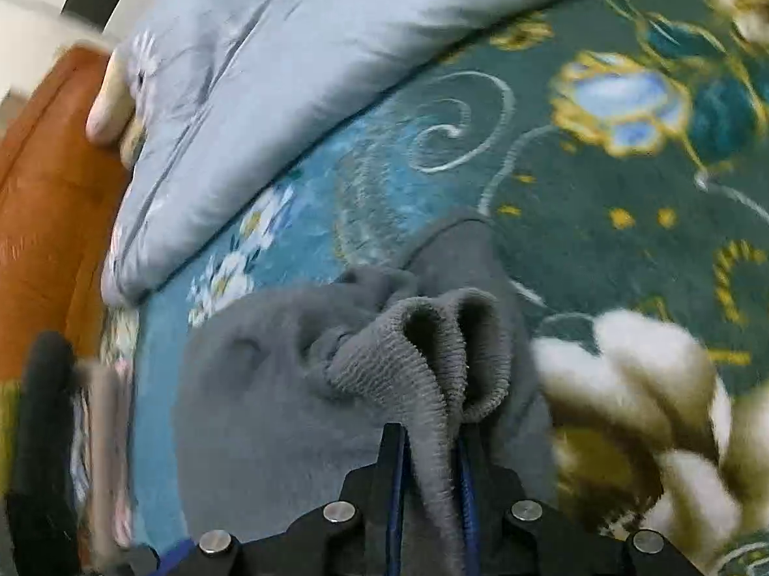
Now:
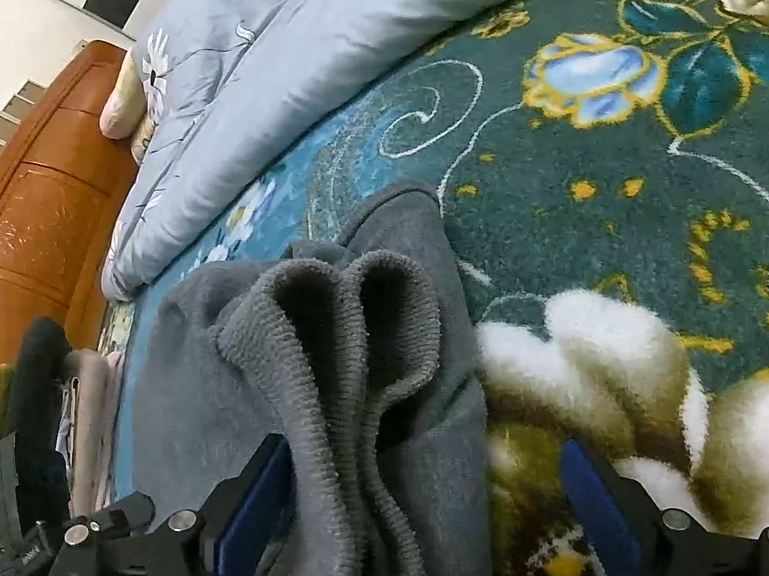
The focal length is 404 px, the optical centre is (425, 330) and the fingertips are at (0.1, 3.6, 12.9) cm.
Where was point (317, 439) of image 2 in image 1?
[442, 457]
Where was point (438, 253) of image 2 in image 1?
[498, 279]
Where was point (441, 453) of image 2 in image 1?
[519, 461]
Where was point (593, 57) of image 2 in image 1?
[619, 80]
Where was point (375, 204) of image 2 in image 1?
[435, 232]
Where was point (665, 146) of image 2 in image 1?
[691, 177]
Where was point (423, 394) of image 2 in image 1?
[500, 409]
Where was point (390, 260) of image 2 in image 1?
[477, 297]
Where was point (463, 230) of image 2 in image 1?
[509, 250]
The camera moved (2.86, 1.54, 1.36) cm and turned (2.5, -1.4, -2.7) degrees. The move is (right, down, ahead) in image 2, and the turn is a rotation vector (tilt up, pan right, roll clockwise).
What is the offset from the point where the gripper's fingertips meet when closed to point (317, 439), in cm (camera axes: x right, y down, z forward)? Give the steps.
Match in image 1: (442, 457)
Lens distortion: small
With the camera's turn undone = (442, 457) rotated by (-2.5, 1.4, 2.7) degrees = (446, 478)
Parallax in x = 446 - 317 = 129 px
Pixels from centre = 446 - 425 = 21 px
Depth = (focal length × move right - pixels from centre × move ahead) / parallax = (404 × 2.86 - 21 × 1.36) / 129 = (1155.44 - 28.56) / 129 = 1126.88 / 129 = 8.7 cm
Right of the camera ≈ -2.5 cm
Down from the camera ≈ 2.5 cm
Offset = (right, down, depth) - fingertips = (-2.5, 2.5, 8.7) - (0.1, 3.6, 12.9) = (-2.6, -1.1, -4.2) cm
Between the fingers? no
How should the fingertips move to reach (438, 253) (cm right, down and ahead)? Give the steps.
Match in image 1: (498, 279)
Lens distortion: small
With the camera's turn undone = (498, 279) rotated by (-2.5, 1.4, 2.7) degrees = (510, 300)
Parallax in x = 510 - 438 = 72 px
Pixels from centre = 510 - 425 = 85 px
Depth = (focal length × move right - pixels from centre × move ahead) / parallax = (404 × 2.86 - 85 × 1.36) / 72 = (1155.44 - 115.6) / 72 = 1039.84 / 72 = 14.4 cm
Right of the camera = (x - centre x) × depth / focal length = (438 - 425) × 14.4 / 404 = 0.5 cm
Down from the camera = (y - centre y) × depth / focal length = (253 - 330) × 14.4 / 404 = -2.7 cm
Offset = (right, down, depth) - fingertips = (0.5, -2.7, 14.4) - (0.1, 3.6, 12.9) = (0.4, -6.3, 1.5) cm
Between the fingers? no
